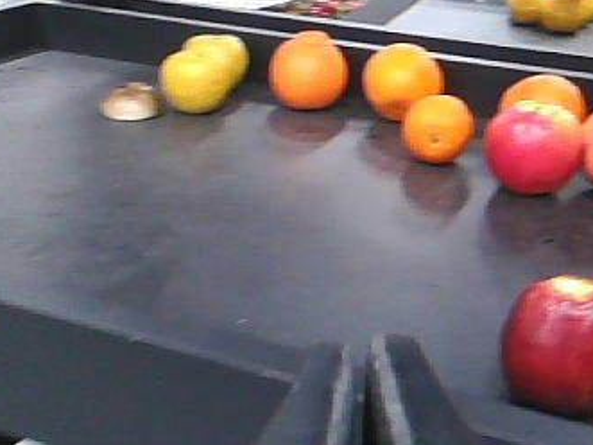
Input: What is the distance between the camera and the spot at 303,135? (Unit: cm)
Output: About 101.9 cm.
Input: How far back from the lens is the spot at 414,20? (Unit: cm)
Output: About 157.1 cm.
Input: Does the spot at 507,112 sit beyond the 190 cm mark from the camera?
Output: No.
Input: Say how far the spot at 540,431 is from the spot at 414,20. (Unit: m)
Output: About 1.236 m.
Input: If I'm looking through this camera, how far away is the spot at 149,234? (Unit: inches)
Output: About 30.4 in.
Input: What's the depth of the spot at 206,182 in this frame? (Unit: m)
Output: About 0.878 m.
